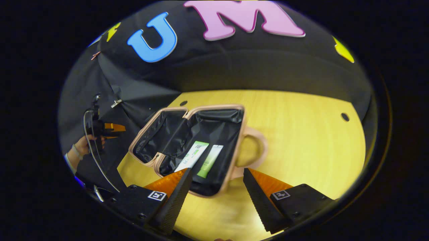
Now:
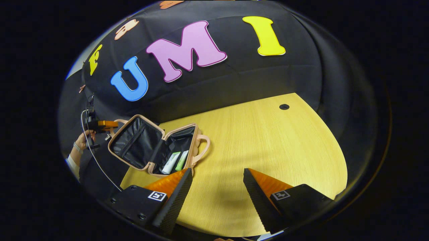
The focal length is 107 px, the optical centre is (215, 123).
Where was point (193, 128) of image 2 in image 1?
[235, 111]
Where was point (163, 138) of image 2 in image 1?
[185, 115]
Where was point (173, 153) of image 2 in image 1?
[197, 143]
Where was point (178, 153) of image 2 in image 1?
[205, 145]
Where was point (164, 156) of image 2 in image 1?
[182, 144]
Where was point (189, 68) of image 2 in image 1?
[249, 28]
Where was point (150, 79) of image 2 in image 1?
[181, 35]
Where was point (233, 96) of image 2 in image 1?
[295, 82]
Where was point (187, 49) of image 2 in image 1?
[249, 8]
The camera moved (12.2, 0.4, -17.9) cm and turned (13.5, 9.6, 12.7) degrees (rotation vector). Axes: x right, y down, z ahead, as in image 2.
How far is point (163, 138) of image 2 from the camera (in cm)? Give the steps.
Match in image 1: (185, 115)
Lens distortion: too large to triangulate
Depth by eye ≈ 57.5 cm
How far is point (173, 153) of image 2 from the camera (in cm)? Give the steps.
Match in image 1: (197, 143)
Lens distortion: too large to triangulate
Depth by eye ≈ 49.7 cm
